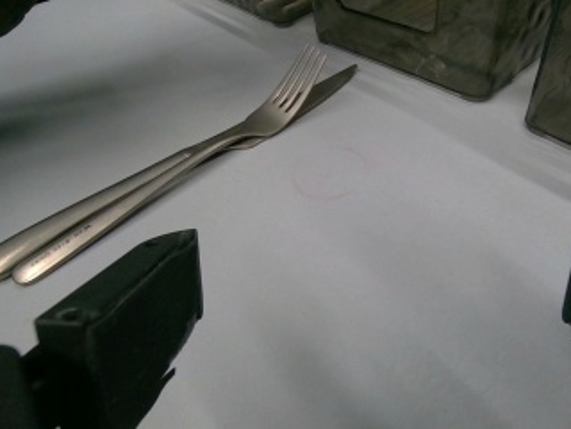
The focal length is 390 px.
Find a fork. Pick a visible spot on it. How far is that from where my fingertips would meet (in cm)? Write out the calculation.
Where the fingertips would meet: pixel (372, 237), depth ≈ 11.2 cm
Fork: pixel (270, 118), depth ≈ 23.1 cm
Forward = object depth - fingertip depth = 23.1 - 11.2 = 11.9 cm
Right of the fingertips ≈ -5.1 cm
Down from the fingertips ≈ -6.3 cm
Total distance = sqrt(forward^2 + right^2 + down^2) = sqrt(11.9^2 + (-5.1)^2 + (-6.3)^2) = 14.4 cm
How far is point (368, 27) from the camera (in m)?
0.252
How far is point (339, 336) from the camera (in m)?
0.142
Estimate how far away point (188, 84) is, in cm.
28.0
